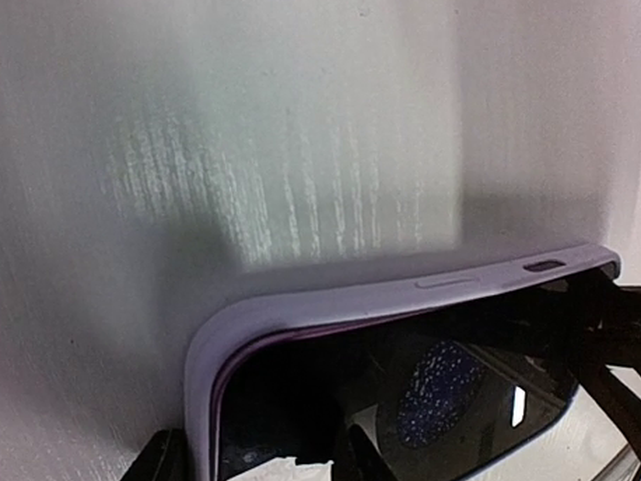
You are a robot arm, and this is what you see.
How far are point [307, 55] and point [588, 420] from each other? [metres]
0.247m
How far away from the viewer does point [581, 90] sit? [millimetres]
122mm
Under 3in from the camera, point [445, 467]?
no
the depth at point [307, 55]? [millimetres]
79mm
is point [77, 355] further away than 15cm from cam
no
